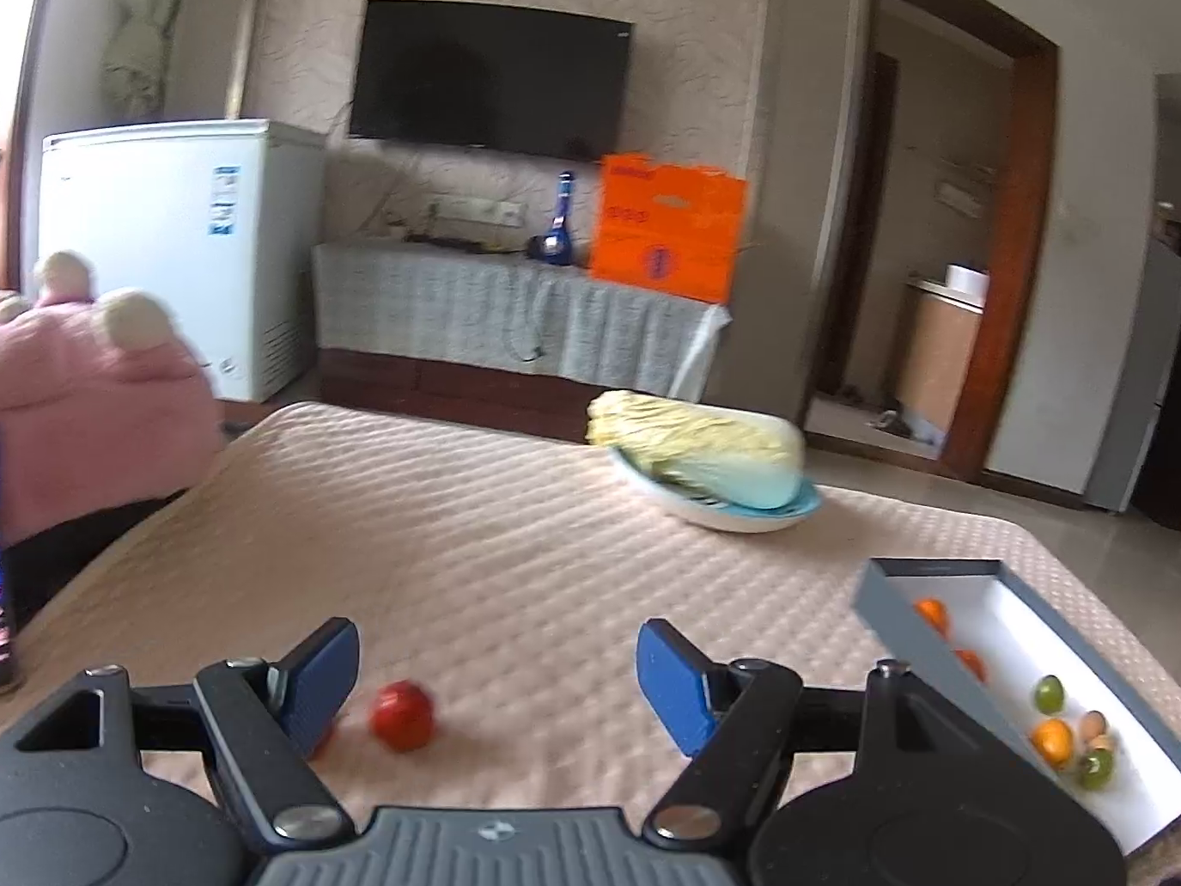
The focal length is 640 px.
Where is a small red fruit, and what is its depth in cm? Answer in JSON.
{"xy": [403, 714], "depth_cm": 27.1}
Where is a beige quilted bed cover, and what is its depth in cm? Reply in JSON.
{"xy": [484, 545], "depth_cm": 45.8}
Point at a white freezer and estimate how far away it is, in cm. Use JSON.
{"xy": [175, 244], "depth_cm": 158.8}
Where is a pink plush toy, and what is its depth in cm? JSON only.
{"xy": [55, 390], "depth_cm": 34.1}
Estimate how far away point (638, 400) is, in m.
0.58
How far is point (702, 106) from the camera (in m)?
1.89
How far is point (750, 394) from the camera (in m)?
2.26
